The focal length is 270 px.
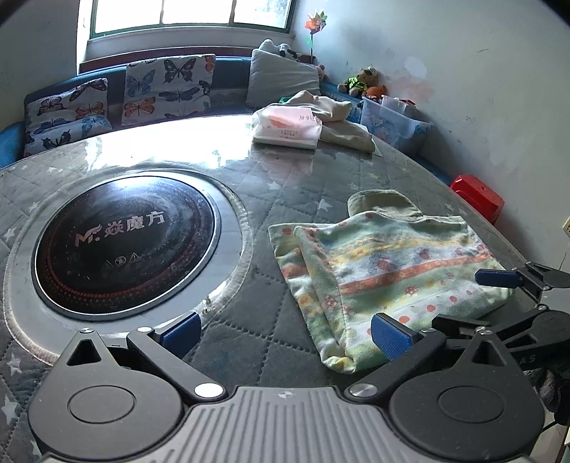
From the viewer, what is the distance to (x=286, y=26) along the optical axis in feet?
7.036

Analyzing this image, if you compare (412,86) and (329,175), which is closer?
(329,175)

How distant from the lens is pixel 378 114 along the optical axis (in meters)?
1.462

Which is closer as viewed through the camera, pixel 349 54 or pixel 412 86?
pixel 412 86

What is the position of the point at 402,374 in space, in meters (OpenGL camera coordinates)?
(0.033, -0.036, -0.066)

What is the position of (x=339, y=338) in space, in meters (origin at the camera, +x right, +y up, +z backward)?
(0.041, -0.067, -0.195)

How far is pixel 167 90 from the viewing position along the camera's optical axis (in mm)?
1352

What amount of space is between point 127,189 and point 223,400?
344 mm

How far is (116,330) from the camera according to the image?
0.581 ft

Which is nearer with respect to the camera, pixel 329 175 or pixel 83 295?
pixel 83 295

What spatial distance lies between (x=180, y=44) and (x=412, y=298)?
104.59 inches

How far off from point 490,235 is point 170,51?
2362 millimetres

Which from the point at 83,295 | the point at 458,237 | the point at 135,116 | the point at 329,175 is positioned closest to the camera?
the point at 83,295

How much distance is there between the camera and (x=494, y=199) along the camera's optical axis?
1.061 m

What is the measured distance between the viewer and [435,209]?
0.407 metres

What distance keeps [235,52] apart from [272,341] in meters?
2.508

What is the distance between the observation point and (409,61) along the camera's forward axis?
1.363m

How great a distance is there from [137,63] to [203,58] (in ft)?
1.499

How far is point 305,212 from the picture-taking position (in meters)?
0.325

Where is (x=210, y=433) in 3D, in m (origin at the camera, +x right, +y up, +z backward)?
(-0.016, -0.038, -0.044)

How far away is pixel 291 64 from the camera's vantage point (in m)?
1.697

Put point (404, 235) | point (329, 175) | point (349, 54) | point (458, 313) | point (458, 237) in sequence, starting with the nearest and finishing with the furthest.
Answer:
point (458, 313), point (404, 235), point (458, 237), point (329, 175), point (349, 54)

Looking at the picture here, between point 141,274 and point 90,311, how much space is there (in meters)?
0.063
